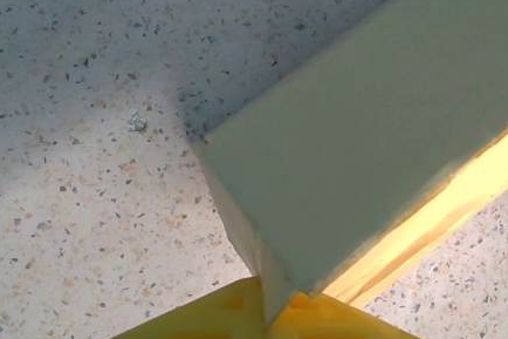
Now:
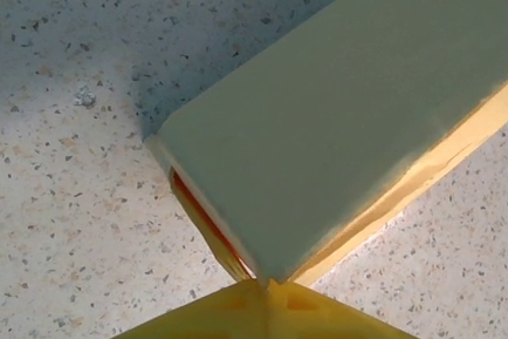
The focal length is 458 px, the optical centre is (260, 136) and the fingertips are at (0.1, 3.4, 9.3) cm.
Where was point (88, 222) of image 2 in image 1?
[153, 240]
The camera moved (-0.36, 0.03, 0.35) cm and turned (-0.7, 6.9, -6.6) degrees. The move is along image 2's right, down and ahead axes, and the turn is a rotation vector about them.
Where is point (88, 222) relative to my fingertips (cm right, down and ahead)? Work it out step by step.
Same point in image 1: (153, 240)
Lens distortion: small
Without the rotation = (153, 240) rotated by (0.7, -6.9, 6.6) degrees = (82, 221)
Shift in x = 82 - 88 = -6 px, too small to triangulate
Depth ≈ 18.3 cm
Right of the camera = (x - centre x) × depth / focal length = (88 - 260) × 18.3 / 458 = -6.9 cm
Down from the camera = (y - centre y) × depth / focal length = (222 - 136) × 18.3 / 458 = 3.4 cm
Offset = (right, down, depth) - fingertips = (-6.9, 3.4, 18.3) - (0.1, 3.4, 9.3) = (-7.0, 0.0, 9.0) cm
Would closing now pinch that exact spot? no
